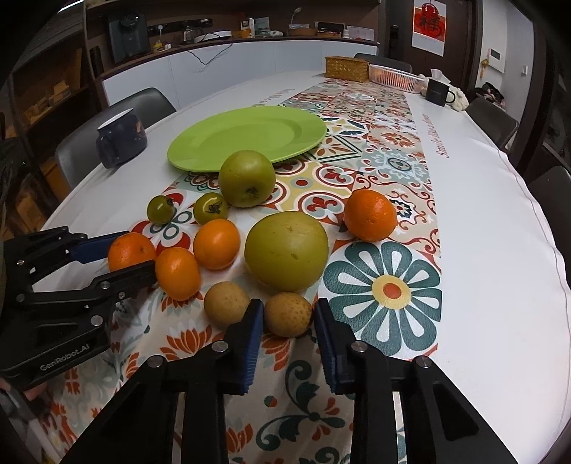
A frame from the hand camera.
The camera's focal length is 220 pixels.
Rotate the picture 90 degrees clockwise: which edge, bottom or top, is the mug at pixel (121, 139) now closer to?

top

If this photo were placed immediately to the left of another photo, would the mug be closer to the join than to this photo's outer edge?

no

In a depth visualization where nearer surfaces are drawn brighter, which would appear brighter, the big yellow-green fruit at pixel (286, 250) or the mug?

the big yellow-green fruit

If this photo were rotated 180 degrees, which would then sit nearer the bottom edge, the small brown round fruit at pixel (286, 311) or the mug?

the mug

In a Cartesian frame with y pointing up over the image, would subtracting the y of the small brown round fruit at pixel (286, 311) from the y of the mug give a positive or negative number?

positive

